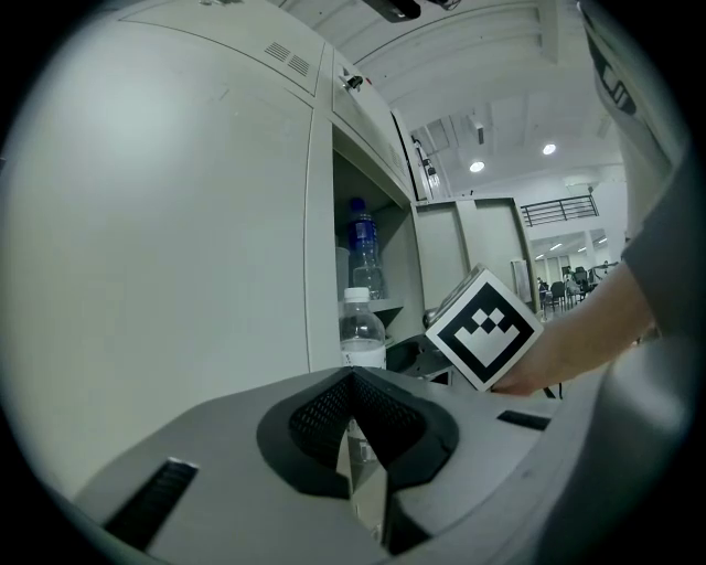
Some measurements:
Operator: how far is it the point at [384, 316] to the point at [410, 181]
In cm, please. Tell me briefly.
Robot: That's roughly 35.0 centimetres.
Operator: Is the point at [410, 181] less than 20 centimetres out from the lens? Reply YES or NO.
Robot: NO
Operator: Compute the norm of the vector from the point at [468, 164] to the point at [393, 204]. In cm, please. Tell me briefly.
Robot: The distance is about 552.9 centimetres.
Operator: How much further from the lens than the point at [441, 253] is the point at [384, 316] (cm)? Tell me briefly.
Robot: by 6.4 centimetres
Operator: How far is the point at [495, 358] from where the picture was taken (cm)? Tell me briefly.
Robot: Approximately 8.2 centimetres.
Operator: How far away does the point at [393, 204] sit from the point where this was shot (cm)? Tell me briefly.
Robot: It's 38.5 centimetres away.
